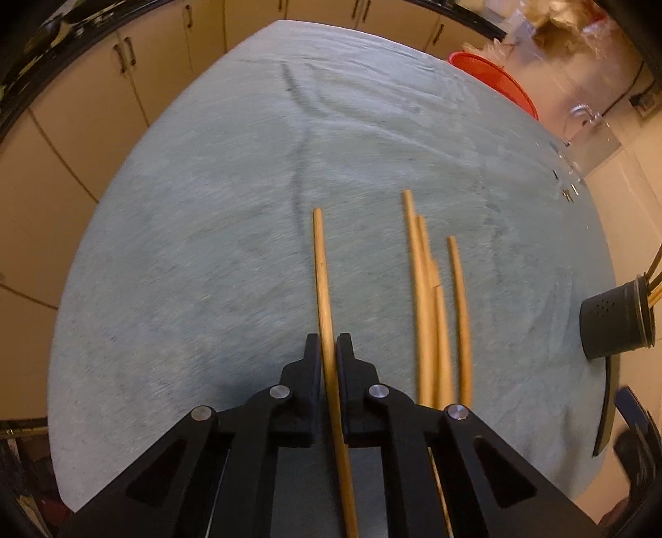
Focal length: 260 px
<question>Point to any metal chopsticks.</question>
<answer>Not in frame</answer>
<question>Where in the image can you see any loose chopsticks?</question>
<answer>(426, 315)</answer>
